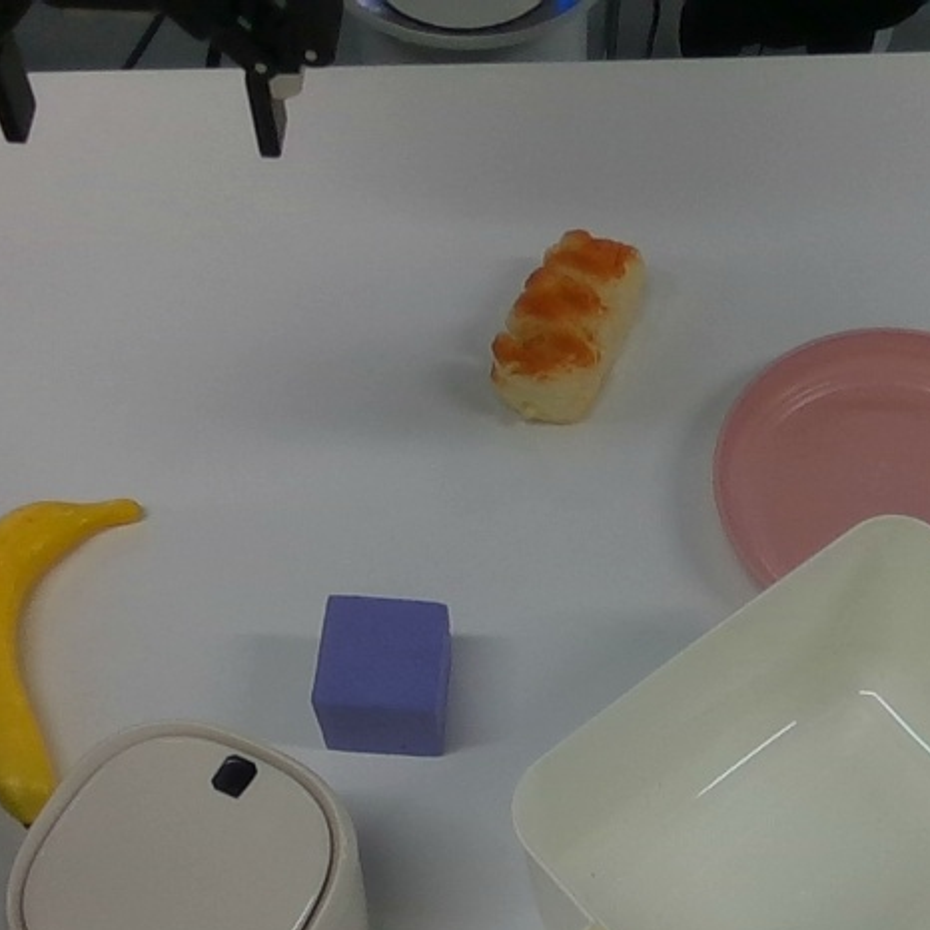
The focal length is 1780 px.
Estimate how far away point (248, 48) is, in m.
0.60
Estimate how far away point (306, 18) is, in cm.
59.0
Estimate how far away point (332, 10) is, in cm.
61.0
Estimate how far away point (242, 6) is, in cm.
61.1
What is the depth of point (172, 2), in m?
0.58
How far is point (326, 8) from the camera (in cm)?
60.8
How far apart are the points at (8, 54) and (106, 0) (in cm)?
6.0
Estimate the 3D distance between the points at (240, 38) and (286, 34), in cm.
1.6
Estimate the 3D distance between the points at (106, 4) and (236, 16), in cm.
4.2
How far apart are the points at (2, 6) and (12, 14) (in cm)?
0.4
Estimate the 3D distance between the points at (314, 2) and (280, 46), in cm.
2.8
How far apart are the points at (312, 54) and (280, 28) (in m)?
0.02
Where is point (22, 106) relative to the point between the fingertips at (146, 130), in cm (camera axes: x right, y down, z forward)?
-4.3, -0.6, -0.7
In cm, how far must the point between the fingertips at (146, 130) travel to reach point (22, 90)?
4.5
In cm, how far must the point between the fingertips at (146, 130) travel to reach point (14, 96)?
4.6
